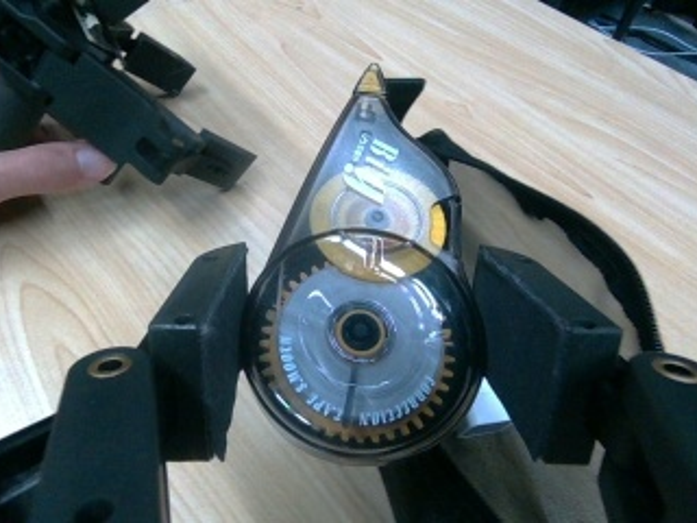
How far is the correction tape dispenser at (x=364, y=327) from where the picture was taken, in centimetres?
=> approximately 8.8 cm
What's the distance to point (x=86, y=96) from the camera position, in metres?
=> approximately 0.180 m
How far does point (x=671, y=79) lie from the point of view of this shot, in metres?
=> approximately 0.391 m
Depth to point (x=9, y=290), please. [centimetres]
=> approximately 20.5 cm
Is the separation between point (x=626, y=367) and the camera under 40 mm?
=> no
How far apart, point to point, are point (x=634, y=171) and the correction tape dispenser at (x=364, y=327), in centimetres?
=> approximately 29.9 cm
